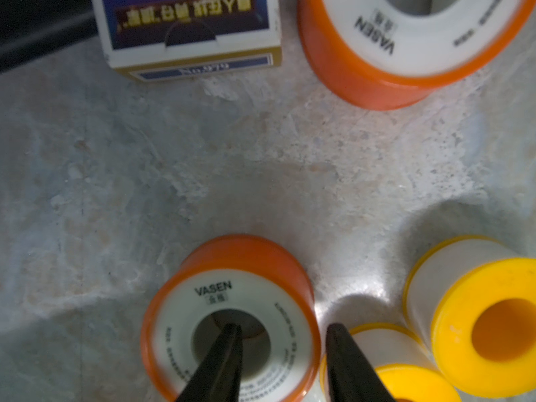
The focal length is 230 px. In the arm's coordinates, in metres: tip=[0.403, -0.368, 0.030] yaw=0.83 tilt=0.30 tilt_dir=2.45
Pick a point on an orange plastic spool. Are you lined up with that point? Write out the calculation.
Orange plastic spool: pixel (210, 299)
Spot straight below the gripper: (284, 331)
Offset right in the image ≈ -0.027 m
Offset up in the image ≈ 0.020 m
Image right, in the arm's axes = (cos(yaw), sin(yaw)) = (cos(0.83), sin(0.83)) = (0.675, 0.738)
Image up, in the arm's axes = (-sin(yaw), cos(yaw)) = (-0.738, 0.675)
Move = offset right * image right + offset up * image up = -0.027 * (0.675, 0.738) + 0.020 * (-0.738, 0.675) = (-0.033, -0.006) m
New position = tip + move = (0.403, -0.368) + (-0.033, -0.006) = (0.370, -0.374) m
Distance to move = sqrt((-0.033)^2 + (-0.006)^2) = 0.034 m
Lined up (within 0.02 m)? 0.034 >= 0.02, so no
